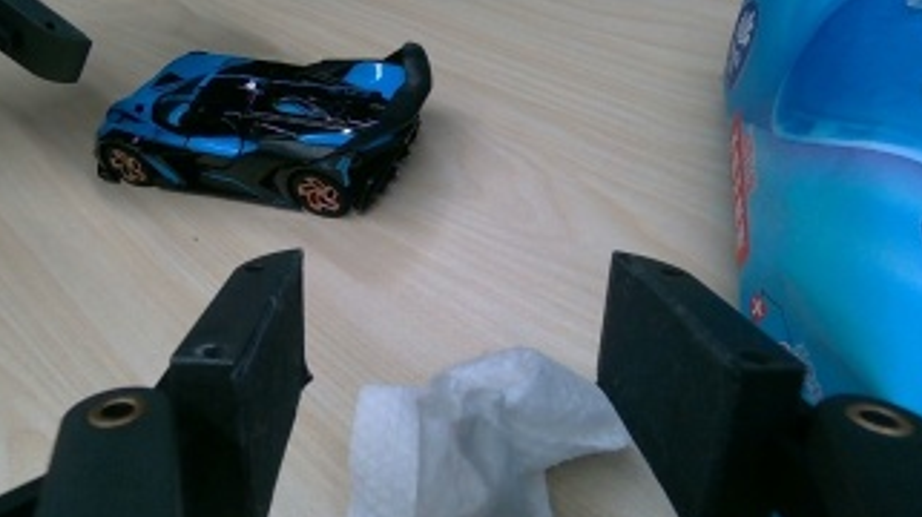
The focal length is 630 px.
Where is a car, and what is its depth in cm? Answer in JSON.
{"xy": [277, 133], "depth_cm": 22.9}
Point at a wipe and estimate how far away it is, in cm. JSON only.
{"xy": [458, 443], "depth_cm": 15.3}
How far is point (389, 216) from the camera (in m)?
0.228
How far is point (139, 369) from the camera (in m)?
0.199
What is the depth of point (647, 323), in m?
0.088
